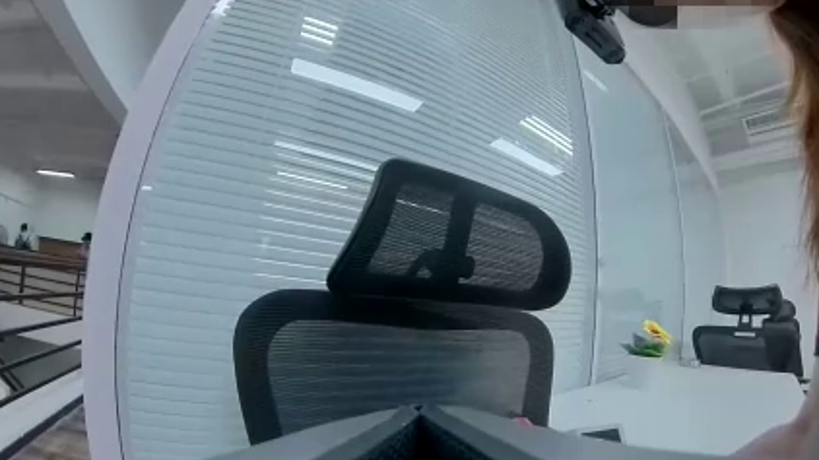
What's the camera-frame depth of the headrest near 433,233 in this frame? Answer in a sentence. Measured from the camera, the headrest near 433,233 is 354 mm away.
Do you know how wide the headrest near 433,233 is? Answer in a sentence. The width across the headrest near 433,233 works out to 168 mm.
